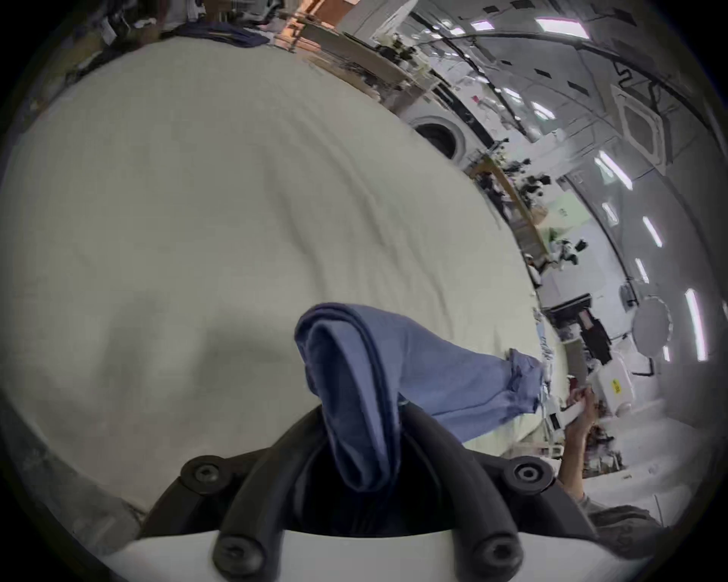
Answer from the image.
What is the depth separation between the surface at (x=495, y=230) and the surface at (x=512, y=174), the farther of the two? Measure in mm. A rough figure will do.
3243 millimeters
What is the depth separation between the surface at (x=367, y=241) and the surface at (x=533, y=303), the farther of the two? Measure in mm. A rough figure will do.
604 millimeters
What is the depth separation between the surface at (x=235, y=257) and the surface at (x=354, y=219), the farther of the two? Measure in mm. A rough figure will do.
106 millimeters
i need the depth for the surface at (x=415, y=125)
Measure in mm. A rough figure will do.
1082 millimeters
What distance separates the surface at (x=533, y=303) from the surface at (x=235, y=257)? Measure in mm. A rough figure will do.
1196 millimeters
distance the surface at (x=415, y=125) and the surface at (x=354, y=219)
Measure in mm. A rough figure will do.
1303 millimeters
